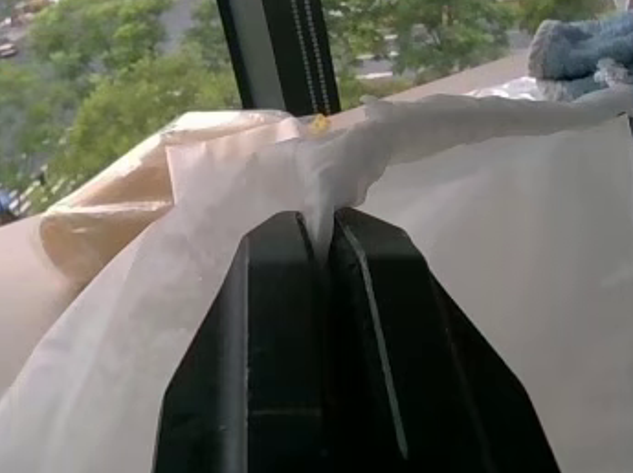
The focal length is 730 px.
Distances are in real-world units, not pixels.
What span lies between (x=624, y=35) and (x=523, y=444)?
15.30 inches

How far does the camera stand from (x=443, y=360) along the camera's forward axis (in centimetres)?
6.8

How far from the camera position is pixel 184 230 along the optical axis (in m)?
0.129

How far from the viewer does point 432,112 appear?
11.0 cm

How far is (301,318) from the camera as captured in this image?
0.231 feet

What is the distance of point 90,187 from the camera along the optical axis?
17.70 inches

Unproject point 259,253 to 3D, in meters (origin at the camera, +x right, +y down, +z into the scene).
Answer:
(-0.006, 0.002, 0.081)

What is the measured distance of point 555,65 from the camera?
0.406 meters

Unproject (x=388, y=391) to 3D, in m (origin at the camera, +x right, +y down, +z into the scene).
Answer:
(0.006, 0.014, 0.066)

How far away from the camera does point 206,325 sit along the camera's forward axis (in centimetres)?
7.5

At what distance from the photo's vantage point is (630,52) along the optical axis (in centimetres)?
39.3

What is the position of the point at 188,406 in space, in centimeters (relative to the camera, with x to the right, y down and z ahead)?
(-1.2, 1.5, 6.6)

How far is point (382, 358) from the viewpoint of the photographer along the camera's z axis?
0.068 metres

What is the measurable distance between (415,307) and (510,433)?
14 millimetres
